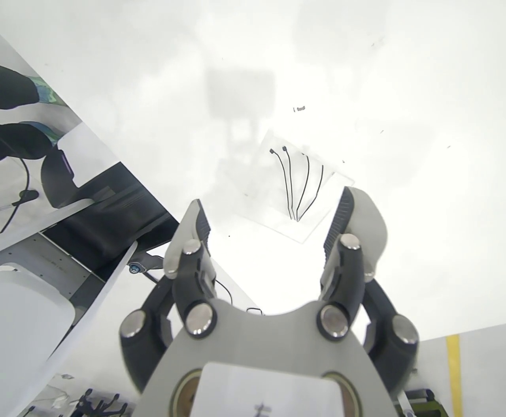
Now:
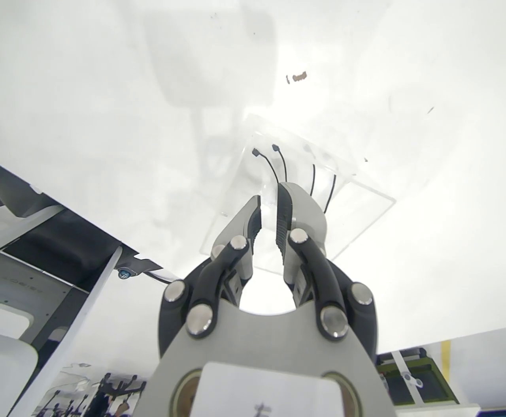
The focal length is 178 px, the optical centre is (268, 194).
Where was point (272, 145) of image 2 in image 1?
[283, 146]
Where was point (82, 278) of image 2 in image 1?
[99, 266]
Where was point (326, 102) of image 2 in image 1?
[316, 123]
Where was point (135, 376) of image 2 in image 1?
[117, 395]
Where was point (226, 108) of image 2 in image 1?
[256, 122]
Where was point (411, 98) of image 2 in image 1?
[368, 124]
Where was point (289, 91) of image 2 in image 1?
[293, 116]
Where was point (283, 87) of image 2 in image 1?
[290, 112]
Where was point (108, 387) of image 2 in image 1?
[86, 407]
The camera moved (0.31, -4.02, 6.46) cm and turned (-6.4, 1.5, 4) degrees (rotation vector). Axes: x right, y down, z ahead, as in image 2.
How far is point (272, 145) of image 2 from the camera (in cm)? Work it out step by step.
Match in image 1: (283, 146)
Lens distortion: small
Without the rotation = (283, 146) rotated by (6.4, -1.5, -4) degrees = (275, 123)
Shift in y = 123 - 145 = -22 px
Pixels from centre = 123 - 194 = -71 px
Depth = (focal length * move down - pixels from centre * move ahead) / shift = (178 * (-4.02) - (-71) * 6.46) / (-22) = (-715.56 - (-458.66)) / (-22) = -256.9 / (-22) = 11.7 cm
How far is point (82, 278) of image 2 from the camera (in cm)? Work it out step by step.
Match in image 1: (99, 266)
Lens distortion: small
Without the rotation = (99, 266) rotated by (6.4, -1.5, -4) degrees = (102, 257)
Shift in y = 257 - 278 = -21 px
Pixels from centre = 257 - 194 = 63 px
Depth = (focal length * move down - pixels from centre * move ahead) / shift = (178 * (-4.02) - 63 * 6.46) / (-21) = (-715.56 - 406.98) / (-21) = -1122.54 / (-21) = 53.5 cm
